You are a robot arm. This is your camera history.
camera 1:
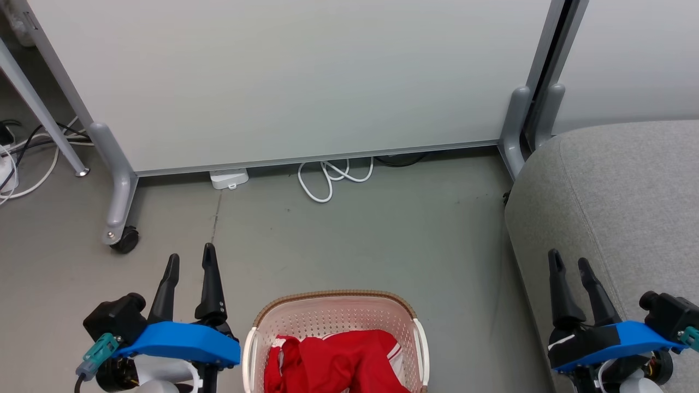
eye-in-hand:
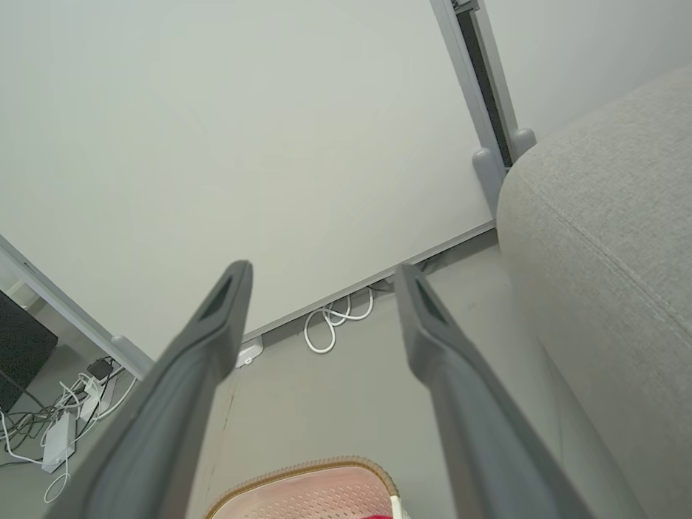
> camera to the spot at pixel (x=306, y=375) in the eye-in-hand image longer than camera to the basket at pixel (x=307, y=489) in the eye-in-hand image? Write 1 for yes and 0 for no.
1
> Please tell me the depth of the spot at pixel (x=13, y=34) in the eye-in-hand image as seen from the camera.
52.2 cm.
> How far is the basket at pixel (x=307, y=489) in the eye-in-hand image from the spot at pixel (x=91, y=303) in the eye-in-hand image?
68.1 cm.
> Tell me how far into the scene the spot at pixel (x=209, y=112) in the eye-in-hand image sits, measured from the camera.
61.6 cm.
